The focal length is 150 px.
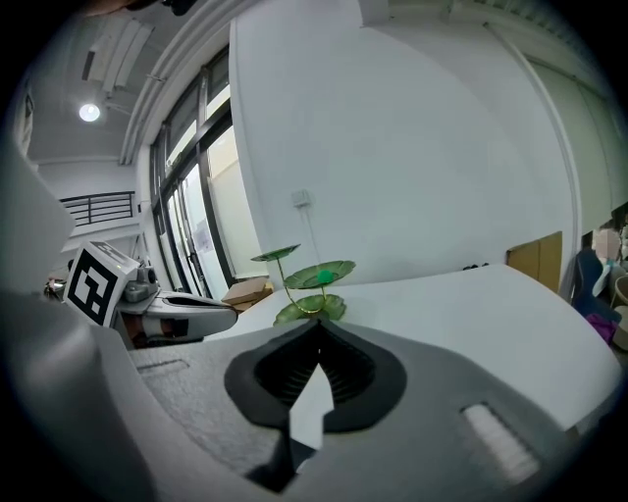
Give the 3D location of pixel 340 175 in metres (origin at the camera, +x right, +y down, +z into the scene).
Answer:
(0.129, -0.372, 0.709)

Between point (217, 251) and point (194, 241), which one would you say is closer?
point (217, 251)

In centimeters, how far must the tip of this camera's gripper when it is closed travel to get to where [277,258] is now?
38.0

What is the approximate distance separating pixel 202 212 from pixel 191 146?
0.99m

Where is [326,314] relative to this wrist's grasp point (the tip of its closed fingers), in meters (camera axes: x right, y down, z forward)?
(0.045, 0.172, 0.366)

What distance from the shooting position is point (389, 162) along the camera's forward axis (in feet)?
2.00

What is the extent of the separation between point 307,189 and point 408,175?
1.725 ft

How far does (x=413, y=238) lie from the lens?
2.100 feet

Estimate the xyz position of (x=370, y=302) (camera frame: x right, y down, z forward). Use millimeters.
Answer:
(201, 198, 496)

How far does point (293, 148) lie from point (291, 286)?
31.12 inches

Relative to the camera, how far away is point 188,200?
1.82 meters

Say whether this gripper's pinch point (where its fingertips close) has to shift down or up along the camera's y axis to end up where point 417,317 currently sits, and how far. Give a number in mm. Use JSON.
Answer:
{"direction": "down", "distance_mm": 138}

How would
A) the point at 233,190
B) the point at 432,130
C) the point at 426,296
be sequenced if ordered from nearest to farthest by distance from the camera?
the point at 426,296 → the point at 432,130 → the point at 233,190

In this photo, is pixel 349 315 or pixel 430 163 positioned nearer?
pixel 349 315

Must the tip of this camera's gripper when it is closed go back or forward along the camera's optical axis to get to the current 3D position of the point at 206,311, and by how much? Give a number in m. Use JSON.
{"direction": "forward", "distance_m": 0.025}

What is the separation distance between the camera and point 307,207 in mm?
806

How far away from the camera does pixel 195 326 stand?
0.12 metres

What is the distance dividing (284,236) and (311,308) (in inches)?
19.65

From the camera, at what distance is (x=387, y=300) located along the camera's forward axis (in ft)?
1.54

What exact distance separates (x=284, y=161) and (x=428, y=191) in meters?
0.80

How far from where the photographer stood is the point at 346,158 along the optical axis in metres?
0.68

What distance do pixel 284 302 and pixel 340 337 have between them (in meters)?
0.69

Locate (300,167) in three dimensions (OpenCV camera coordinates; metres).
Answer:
(-0.080, -0.460, 0.772)

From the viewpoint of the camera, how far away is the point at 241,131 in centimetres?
84.7

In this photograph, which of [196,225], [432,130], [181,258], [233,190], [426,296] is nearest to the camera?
[426,296]

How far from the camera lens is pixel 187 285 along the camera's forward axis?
2.37m

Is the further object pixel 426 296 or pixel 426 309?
pixel 426 296
